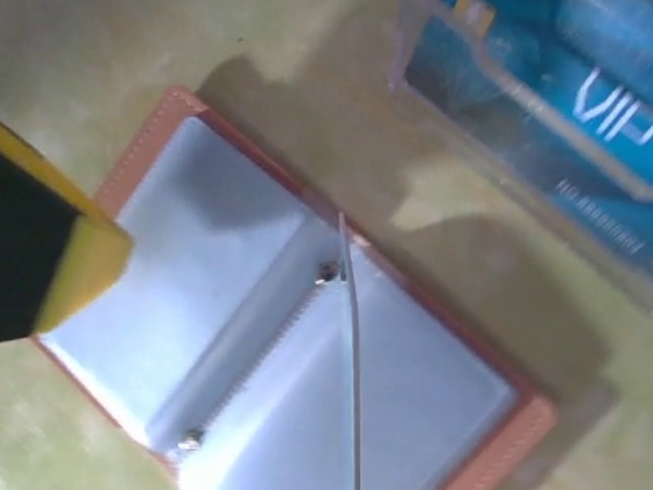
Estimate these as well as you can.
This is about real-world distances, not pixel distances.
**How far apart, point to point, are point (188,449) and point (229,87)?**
roughly 0.120m

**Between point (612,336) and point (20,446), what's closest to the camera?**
Point (612,336) is closest.

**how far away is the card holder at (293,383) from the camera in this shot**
Maybe 0.191m.

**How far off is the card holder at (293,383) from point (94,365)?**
Best guess: 0.074m.

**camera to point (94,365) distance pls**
Looks like 0.217m.

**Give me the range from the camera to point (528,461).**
I'd estimate 0.183m.

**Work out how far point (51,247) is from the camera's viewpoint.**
0.160m or so.

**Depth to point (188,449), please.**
I'd say 0.208m.

